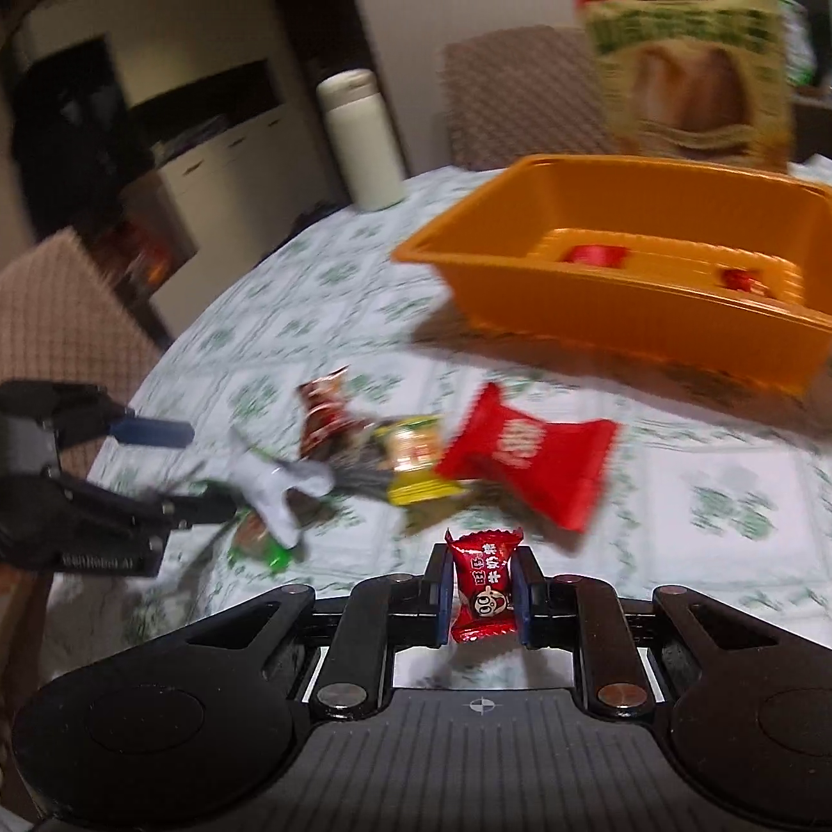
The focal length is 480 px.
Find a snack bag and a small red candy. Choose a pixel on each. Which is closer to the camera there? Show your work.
Snack bag: pixel (690, 75), depth ≈ 30.8 cm
Small red candy: pixel (486, 585), depth ≈ 13.1 cm
Compare the depths: 13.1 < 30.8
Answer: small red candy
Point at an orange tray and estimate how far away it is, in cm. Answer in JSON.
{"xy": [635, 320], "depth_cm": 24.0}
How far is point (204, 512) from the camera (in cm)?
22.0
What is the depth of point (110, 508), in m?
0.163
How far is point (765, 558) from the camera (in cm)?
17.2
